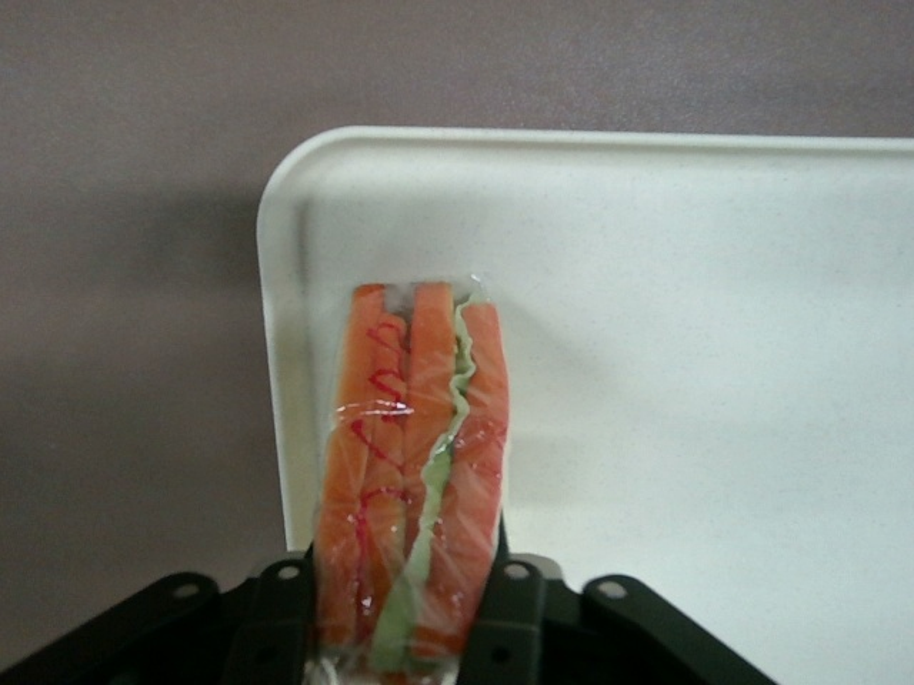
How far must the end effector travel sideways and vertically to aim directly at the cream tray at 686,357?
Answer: Adjust 91 mm to the right and 44 mm up.
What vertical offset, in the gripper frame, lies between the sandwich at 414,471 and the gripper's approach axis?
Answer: Roughly 28 mm up.
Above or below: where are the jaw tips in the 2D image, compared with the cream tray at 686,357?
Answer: In the 2D image, the jaw tips are below the cream tray at 686,357.
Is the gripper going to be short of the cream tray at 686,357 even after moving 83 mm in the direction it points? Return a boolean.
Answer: False
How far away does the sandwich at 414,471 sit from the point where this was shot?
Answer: That's 131 mm.
